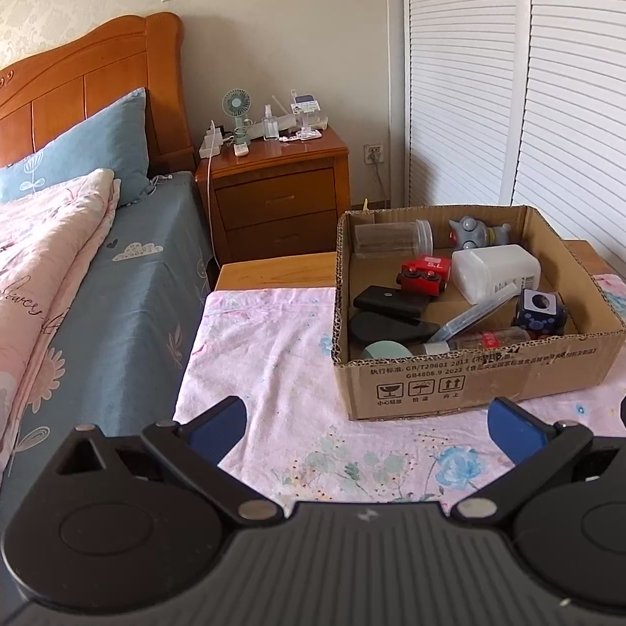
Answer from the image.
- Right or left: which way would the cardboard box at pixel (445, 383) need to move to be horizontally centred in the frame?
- left
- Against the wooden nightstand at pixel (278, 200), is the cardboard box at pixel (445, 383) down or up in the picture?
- down
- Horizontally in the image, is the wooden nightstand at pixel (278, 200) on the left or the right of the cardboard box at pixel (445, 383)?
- left
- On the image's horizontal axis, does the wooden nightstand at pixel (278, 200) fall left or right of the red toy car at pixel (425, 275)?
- left
